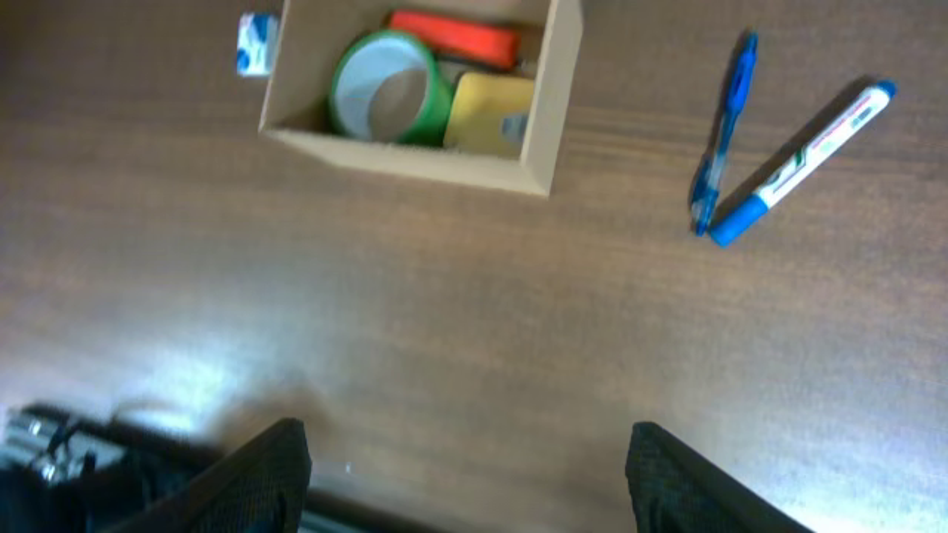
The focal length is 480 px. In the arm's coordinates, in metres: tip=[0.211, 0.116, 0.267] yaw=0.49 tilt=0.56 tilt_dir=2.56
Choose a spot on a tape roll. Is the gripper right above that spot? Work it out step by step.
Tape roll: at (390, 96)
Going straight down, the gripper lands at: (579, 332)
Error right in the picture ≈ -0.156 m
Error up in the picture ≈ 0.198 m
Picture right, in the arm's axes = (cos(yaw), sin(yaw)) = (cos(0.49), sin(0.49)) = (0.882, 0.471)
Picture up, in the arm's axes = (-sin(yaw), cos(yaw)) = (-0.471, 0.882)
Move = error right × picture right + error up × picture up = -0.156 × (0.882, 0.471) + 0.198 × (-0.471, 0.882) = (-0.231, 0.101) m
Goal = tip + move = (0.211, 0.116) + (-0.231, 0.101) = (-0.020, 0.217) m
Distance to move = √((-0.231)² + 0.101²) = 0.252 m
Lined up (within 0.02 m)? 0.252 ≥ 0.02, so no
